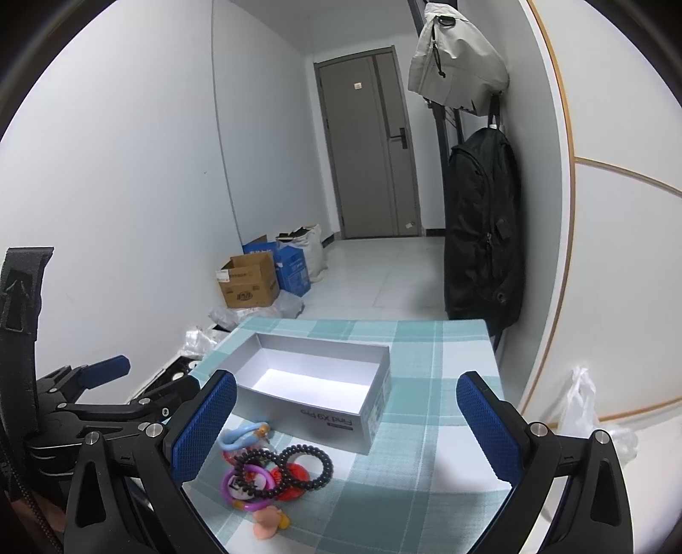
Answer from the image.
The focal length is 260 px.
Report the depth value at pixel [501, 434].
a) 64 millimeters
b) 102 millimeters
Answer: a
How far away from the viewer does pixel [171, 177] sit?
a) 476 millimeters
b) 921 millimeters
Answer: b
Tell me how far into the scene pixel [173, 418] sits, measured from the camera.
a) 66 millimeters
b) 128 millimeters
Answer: a
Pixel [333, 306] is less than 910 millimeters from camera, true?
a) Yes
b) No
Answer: b
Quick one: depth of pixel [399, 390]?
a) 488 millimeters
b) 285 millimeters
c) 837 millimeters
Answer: b
